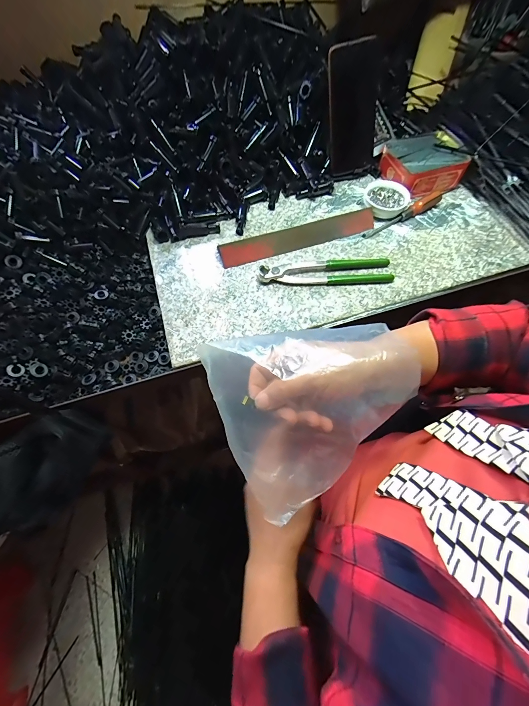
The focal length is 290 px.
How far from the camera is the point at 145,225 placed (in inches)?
19.66

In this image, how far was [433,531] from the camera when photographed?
0.653 ft

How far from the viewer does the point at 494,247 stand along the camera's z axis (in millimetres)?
476

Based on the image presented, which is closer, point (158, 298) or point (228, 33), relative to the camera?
point (158, 298)

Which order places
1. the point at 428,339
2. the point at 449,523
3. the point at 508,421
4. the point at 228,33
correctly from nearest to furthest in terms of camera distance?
the point at 449,523 < the point at 508,421 < the point at 428,339 < the point at 228,33

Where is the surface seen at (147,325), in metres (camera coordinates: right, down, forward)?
(-0.170, -0.040, 0.423)

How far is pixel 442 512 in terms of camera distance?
0.199 m

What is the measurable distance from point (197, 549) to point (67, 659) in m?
0.505

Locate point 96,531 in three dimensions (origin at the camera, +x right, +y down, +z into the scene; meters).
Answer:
(-0.569, 0.604, 0.989)

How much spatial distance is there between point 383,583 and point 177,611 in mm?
910

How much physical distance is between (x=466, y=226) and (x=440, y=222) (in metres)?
0.041

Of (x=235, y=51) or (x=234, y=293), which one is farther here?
(x=235, y=51)

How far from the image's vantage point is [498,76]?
0.498 metres

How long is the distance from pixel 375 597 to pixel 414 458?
13.6 centimetres

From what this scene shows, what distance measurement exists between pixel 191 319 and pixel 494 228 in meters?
0.526

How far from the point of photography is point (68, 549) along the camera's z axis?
0.962 m

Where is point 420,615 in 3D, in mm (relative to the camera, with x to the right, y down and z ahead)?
(89, 149, 166)

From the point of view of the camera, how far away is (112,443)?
2.207 feet

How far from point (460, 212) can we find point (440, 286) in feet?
0.583

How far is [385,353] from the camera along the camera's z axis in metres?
0.262

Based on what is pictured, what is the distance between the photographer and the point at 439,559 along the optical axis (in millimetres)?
187

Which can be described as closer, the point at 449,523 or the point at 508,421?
the point at 449,523

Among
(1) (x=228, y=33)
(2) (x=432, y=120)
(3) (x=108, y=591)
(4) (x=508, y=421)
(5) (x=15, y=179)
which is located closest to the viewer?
(4) (x=508, y=421)
